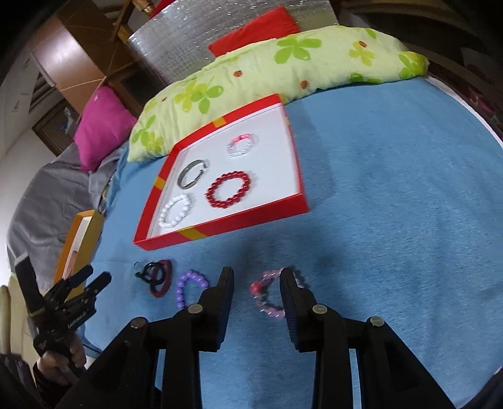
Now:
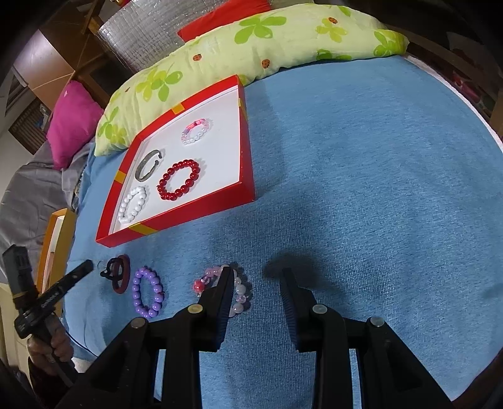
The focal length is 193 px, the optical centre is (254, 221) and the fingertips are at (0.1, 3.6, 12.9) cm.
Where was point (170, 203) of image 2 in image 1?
[221, 210]
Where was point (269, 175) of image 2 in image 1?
[320, 189]
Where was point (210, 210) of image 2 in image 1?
[266, 219]
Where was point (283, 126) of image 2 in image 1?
[327, 145]
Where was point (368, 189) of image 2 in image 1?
[404, 203]
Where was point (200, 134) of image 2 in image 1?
[247, 148]
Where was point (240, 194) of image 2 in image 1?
[297, 205]
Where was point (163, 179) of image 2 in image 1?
[212, 188]
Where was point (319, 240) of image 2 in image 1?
[367, 246]
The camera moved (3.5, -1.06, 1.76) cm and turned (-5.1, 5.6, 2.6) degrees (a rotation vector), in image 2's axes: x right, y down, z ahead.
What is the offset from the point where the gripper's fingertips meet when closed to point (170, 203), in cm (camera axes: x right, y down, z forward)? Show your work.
Match in image 1: (221, 210)
Lens distortion: too large to triangulate
Depth ≈ 22.0 cm
Right of the camera ≈ -10.3 cm
Down from the camera ≈ -2.3 cm
Offset = (right, down, depth) - fingertips = (-10.3, -2.3, 22.0) - (0.1, 3.6, 12.9) = (-10.4, -5.9, 9.1) cm
Between the fingers? no
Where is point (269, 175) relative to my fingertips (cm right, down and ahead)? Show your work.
Match in image 1: (320, 189)
Lens distortion: too large to triangulate
Depth ≈ 18.2 cm
Right of the camera ≈ 1.5 cm
Down from the camera ≈ -4.5 cm
Offset = (right, down, depth) - fingertips = (1.5, -4.5, 18.2) - (0.1, 3.6, 12.9) = (1.4, -8.1, 5.3) cm
Between the fingers? no
